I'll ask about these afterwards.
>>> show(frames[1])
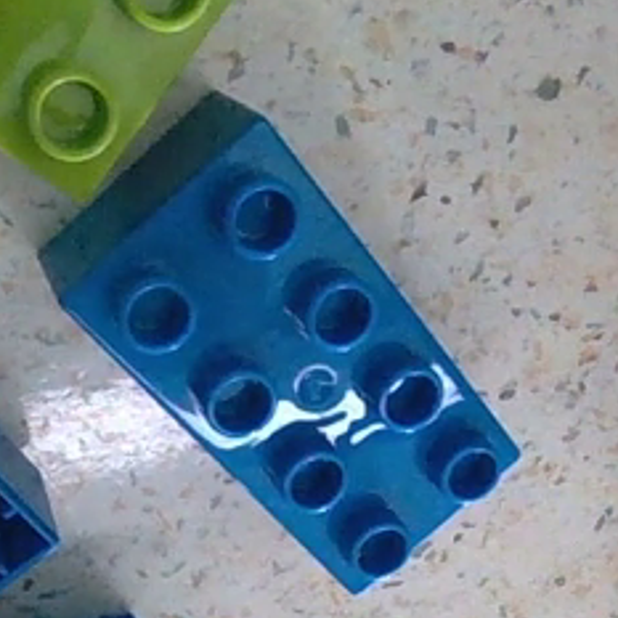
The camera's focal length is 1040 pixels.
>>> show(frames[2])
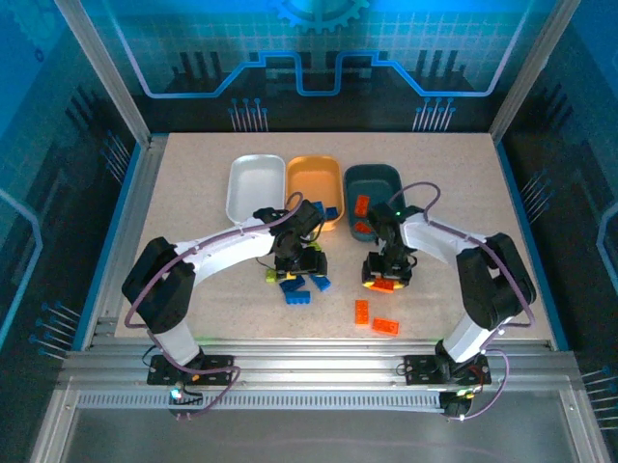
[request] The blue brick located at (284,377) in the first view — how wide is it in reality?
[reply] 3.1 cm
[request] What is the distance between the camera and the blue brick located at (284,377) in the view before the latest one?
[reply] 12.9 cm
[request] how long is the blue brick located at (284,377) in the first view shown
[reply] 6.5 cm
